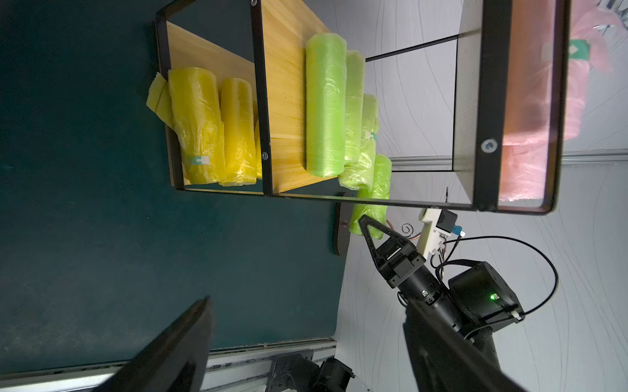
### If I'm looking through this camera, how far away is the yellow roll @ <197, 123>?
0.257 m.

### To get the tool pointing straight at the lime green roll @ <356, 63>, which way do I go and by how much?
Right 0.057 m, up 0.095 m.

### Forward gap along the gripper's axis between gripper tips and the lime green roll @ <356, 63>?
0.248 m.

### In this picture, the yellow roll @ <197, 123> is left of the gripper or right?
Left.

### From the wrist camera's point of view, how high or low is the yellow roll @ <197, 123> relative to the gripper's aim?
Up 0.036 m.

